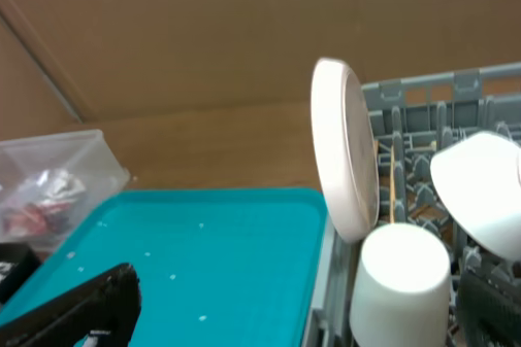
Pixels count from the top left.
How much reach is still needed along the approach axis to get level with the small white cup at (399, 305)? 8 centimeters
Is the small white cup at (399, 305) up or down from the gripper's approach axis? down
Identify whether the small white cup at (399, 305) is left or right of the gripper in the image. right
